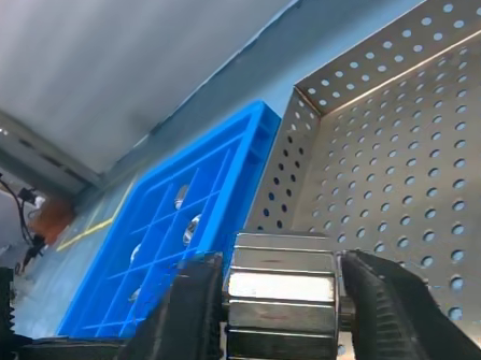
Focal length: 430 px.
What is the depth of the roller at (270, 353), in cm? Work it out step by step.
Actual size: about 2.2 cm
Edges: (227, 353), (336, 355)
Apparent size = sqrt((336 - 227)^2 + (355 - 353)^2) = 109 px
Distance = focal length * actual size / apparent size = 430 * 2.2 / 109 = 8.7 cm
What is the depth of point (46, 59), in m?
0.903
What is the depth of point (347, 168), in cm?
32.1
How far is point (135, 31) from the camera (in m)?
0.780
